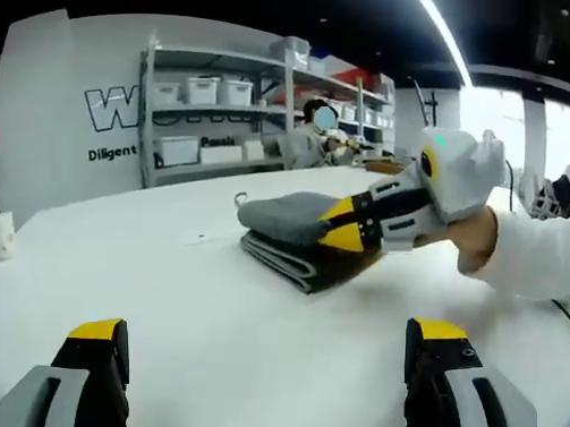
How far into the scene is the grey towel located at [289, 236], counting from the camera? 0.27 m
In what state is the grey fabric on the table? The grey fabric is folded into layers.
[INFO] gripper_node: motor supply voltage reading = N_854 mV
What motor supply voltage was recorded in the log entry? The recorded motor supply voltage was N_854 mV.
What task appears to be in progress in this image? A hand-held gripper appears to be folding or picking up a piece of cloth.
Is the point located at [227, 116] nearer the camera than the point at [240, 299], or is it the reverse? The point at [240, 299]
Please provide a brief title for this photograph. Gripper Handling Cloth on a White Table
